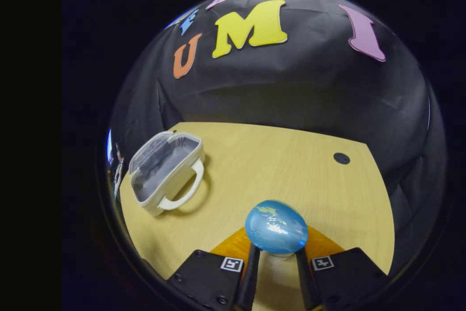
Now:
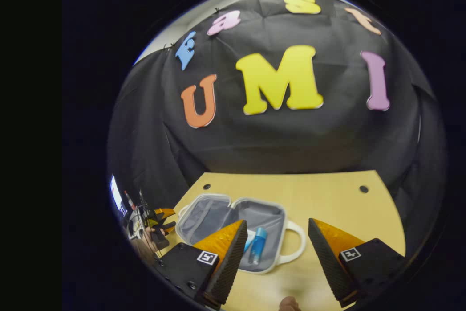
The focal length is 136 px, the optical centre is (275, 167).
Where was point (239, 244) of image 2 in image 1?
on the gripper
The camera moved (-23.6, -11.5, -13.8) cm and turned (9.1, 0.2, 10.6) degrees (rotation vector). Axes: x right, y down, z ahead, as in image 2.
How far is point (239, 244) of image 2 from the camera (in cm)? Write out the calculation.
Same point in image 1: it moves with the camera, so can't triangulate
Estimated depth ≈ 10.3 cm
